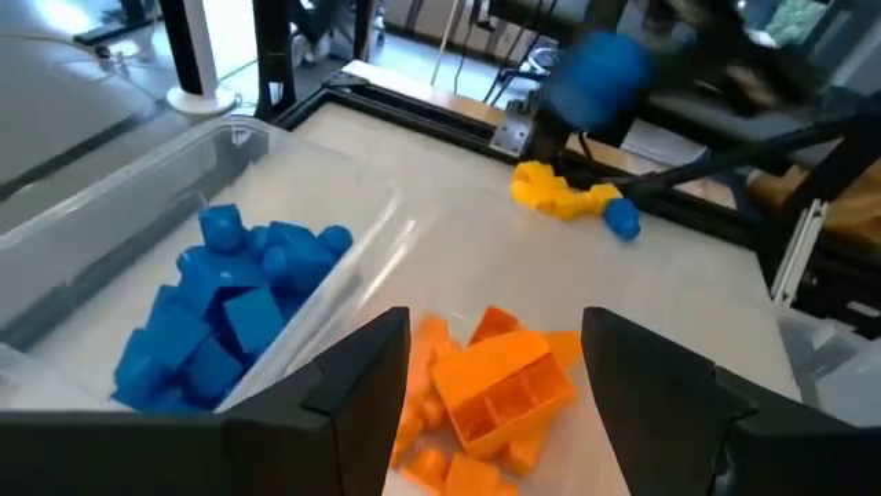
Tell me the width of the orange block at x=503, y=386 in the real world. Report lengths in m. 0.093
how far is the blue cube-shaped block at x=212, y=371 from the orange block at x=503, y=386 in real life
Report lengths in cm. 21.2
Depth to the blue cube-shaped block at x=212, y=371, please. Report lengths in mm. 310
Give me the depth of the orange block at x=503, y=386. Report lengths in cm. 34.7
